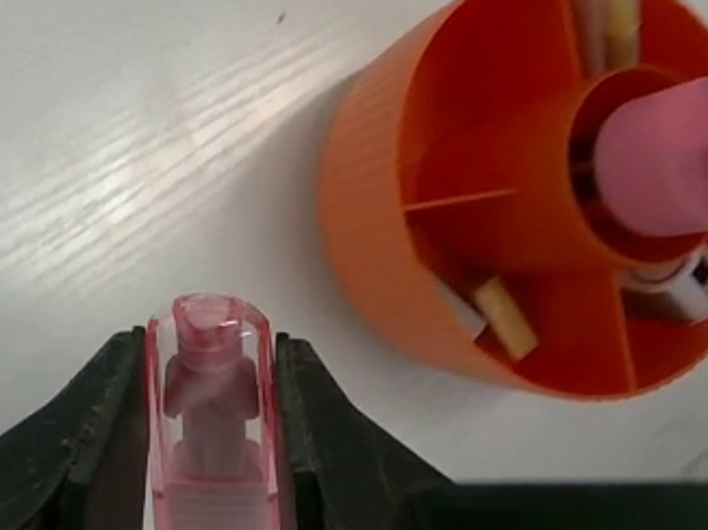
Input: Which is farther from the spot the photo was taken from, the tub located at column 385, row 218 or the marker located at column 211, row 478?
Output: tub
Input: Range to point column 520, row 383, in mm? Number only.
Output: 280
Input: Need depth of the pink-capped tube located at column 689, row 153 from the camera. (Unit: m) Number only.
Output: 0.234
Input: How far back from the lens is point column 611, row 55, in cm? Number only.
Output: 31.6
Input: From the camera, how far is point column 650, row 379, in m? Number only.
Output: 0.308
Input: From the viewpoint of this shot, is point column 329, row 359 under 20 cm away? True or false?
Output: False.
